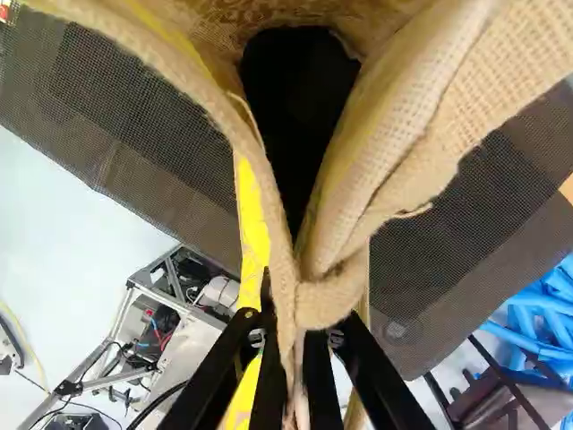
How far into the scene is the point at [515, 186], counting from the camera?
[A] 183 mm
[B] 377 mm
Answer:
B
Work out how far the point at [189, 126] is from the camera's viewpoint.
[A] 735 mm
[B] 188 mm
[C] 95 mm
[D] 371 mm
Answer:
D
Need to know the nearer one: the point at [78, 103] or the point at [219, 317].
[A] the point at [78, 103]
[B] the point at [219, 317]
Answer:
A
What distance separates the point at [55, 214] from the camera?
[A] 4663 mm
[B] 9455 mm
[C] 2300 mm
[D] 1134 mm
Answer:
D
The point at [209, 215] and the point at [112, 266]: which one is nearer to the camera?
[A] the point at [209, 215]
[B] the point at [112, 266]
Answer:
A
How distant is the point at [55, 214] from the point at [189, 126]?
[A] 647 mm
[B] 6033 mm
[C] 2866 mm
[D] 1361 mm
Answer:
D
